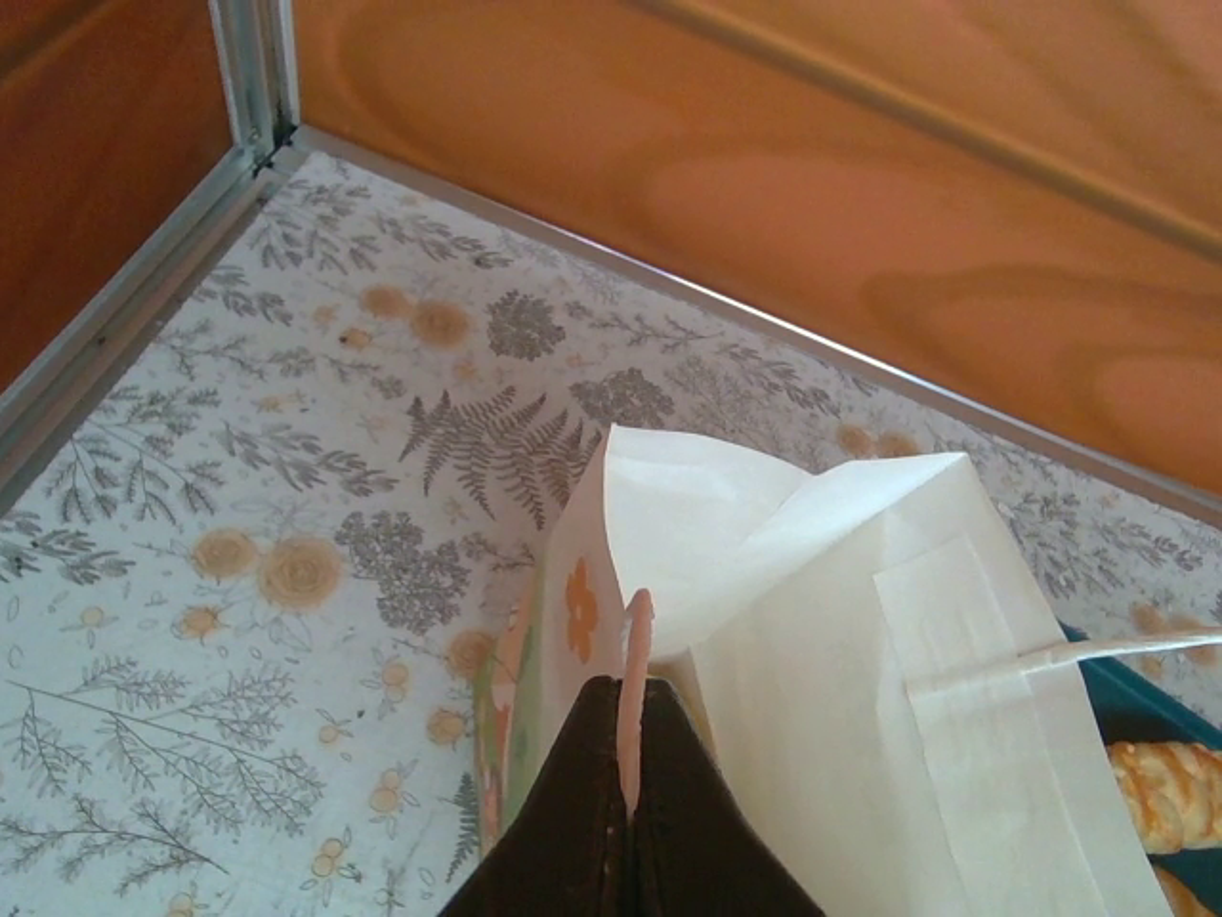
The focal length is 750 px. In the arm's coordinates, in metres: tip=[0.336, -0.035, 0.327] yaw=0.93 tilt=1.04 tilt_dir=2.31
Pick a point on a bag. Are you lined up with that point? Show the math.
Bag: pixel (841, 650)
Going straight down, the gripper lands at: (420, 858)
Error right in the picture ~ 0.114 m
Error up in the picture ~ 0.053 m
Picture right, in the arm's axes = (cos(yaw), sin(yaw)) = (cos(0.93), sin(0.93)) = (0.598, 0.802)
Picture up, in the arm's axes = (-sin(yaw), cos(yaw)) = (-0.802, 0.598)
Move = error right * picture right + error up * picture up = 0.114 * (0.598, 0.802) + 0.053 * (-0.802, 0.598) = (0.026, 0.123) m
Goal = tip + move = (0.336, -0.035) + (0.026, 0.123) = (0.362, 0.088) m
Length of the move = sqrt(0.026**2 + 0.123**2) = 0.126 m
Lined up (within 0.02 m)? 0.126 >= 0.02, so no
